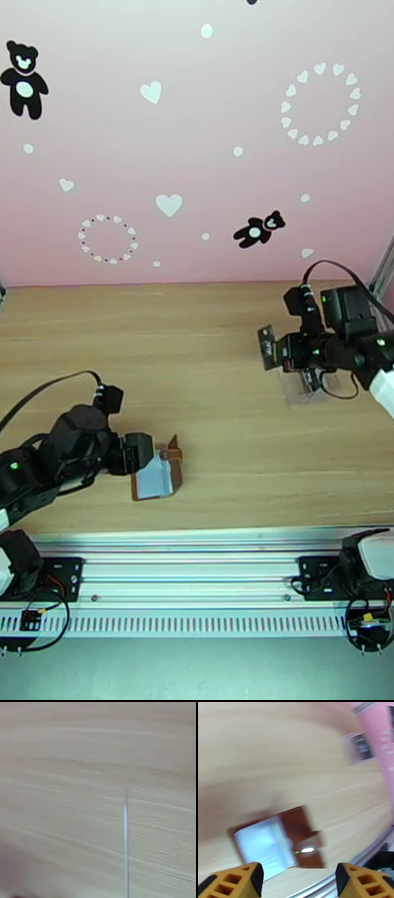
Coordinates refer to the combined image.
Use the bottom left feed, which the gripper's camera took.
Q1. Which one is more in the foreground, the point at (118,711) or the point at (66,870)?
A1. the point at (66,870)

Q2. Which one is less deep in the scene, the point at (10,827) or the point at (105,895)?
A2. the point at (105,895)

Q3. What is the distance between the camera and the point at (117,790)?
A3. 393 millimetres

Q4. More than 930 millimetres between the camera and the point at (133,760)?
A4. no

